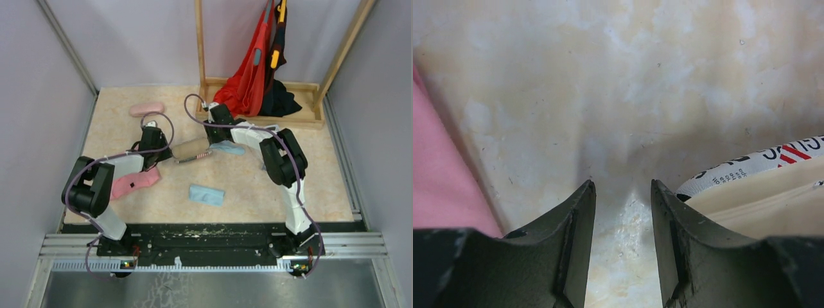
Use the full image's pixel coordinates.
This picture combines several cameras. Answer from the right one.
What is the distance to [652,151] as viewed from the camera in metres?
0.16

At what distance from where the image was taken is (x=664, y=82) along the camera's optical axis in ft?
0.52

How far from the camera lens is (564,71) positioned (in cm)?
13.9

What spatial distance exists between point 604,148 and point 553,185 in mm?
38

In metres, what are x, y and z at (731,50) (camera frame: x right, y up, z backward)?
(0.073, 0.070, -0.167)

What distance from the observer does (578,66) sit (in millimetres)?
141

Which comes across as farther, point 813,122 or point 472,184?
point 813,122

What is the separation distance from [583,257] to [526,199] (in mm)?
56

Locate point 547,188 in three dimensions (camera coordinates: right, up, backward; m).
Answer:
(-0.043, -0.020, -0.146)

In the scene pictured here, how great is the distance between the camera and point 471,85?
127 mm

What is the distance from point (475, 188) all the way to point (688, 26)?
0.509ft

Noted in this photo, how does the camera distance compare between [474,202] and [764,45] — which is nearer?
[474,202]

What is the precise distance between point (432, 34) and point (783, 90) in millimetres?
222

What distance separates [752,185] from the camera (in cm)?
17.6

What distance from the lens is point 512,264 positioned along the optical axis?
47 millimetres

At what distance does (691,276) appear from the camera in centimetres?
6.2

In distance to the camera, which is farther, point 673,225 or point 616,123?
point 616,123
